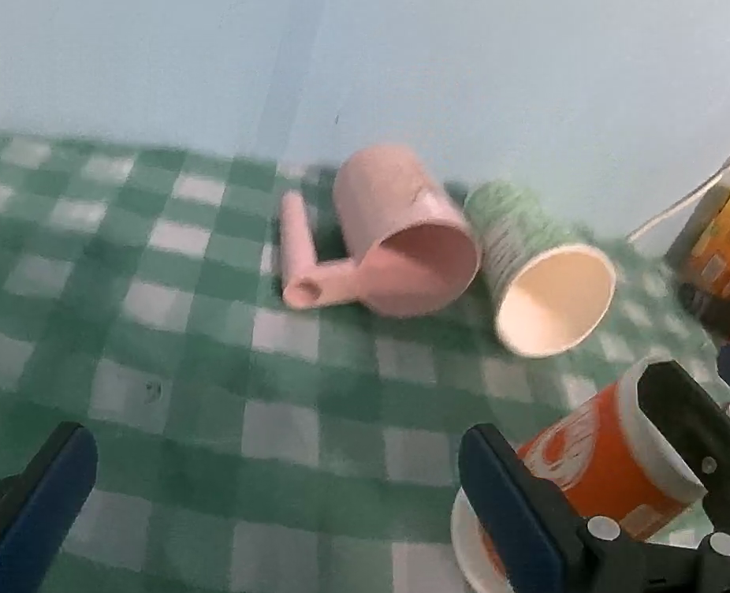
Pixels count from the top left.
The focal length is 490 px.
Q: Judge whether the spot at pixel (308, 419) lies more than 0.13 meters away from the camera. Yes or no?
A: yes
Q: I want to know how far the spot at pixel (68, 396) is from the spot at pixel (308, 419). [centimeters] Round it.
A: 11 centimeters
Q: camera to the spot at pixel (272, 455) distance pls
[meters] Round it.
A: 0.20 meters
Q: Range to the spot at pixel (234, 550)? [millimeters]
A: 168 millimeters
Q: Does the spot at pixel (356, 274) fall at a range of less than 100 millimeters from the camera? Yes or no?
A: no
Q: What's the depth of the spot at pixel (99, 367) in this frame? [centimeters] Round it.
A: 20 centimeters
